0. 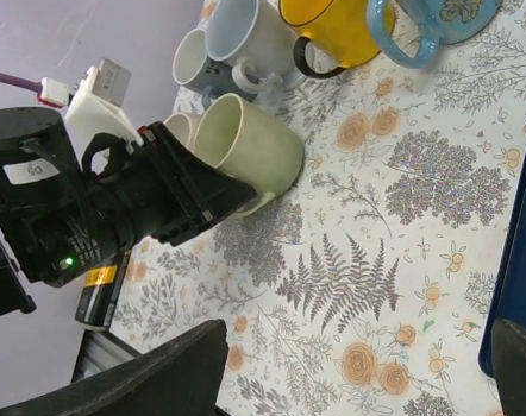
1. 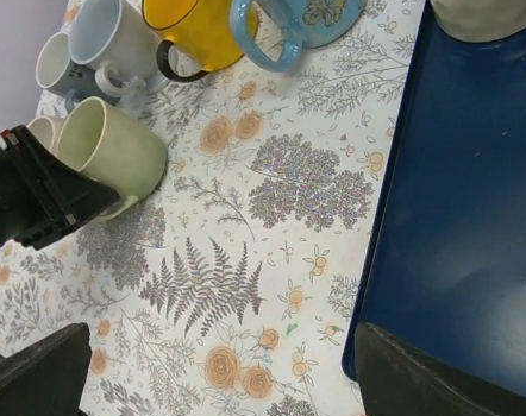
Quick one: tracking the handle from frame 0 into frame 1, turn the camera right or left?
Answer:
Left.
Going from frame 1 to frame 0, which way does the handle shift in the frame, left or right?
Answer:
Right.
